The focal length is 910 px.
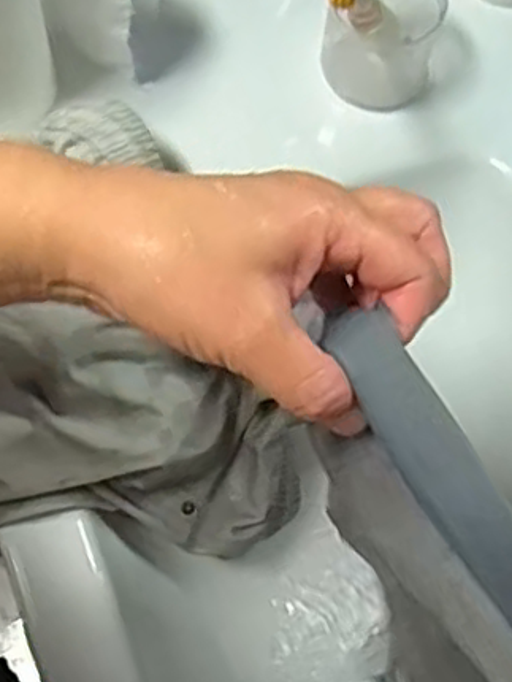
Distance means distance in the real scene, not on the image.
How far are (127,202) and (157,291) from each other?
29 mm

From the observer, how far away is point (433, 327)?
26.59 inches

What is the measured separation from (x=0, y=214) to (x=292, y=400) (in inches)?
4.10

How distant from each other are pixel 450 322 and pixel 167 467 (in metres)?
0.27

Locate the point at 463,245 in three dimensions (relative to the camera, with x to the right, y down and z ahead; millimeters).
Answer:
(145, -66, 641)

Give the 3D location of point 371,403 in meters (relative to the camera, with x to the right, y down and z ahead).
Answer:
(0.037, 0.020, 0.289)

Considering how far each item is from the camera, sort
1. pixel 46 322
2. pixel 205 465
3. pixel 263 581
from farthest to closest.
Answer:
pixel 263 581 → pixel 205 465 → pixel 46 322

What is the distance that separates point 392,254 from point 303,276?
0.03 metres

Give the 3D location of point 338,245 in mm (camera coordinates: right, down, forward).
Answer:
(26, -30, 288)

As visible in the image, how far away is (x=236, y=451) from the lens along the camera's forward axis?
0.57m

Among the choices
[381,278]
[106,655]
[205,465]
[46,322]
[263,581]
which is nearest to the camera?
[381,278]

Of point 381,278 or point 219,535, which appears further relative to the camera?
point 219,535

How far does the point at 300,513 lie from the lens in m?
0.64

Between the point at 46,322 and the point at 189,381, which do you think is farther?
the point at 189,381

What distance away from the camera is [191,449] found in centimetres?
51.1

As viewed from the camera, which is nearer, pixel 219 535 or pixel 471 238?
pixel 219 535

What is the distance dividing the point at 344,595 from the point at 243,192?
1.366 feet

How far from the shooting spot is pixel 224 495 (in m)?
0.56

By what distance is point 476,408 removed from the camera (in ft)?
2.24

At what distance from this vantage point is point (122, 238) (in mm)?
275

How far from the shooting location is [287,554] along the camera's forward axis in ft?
2.08

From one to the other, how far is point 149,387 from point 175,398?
0.86 inches

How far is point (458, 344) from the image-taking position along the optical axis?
673mm
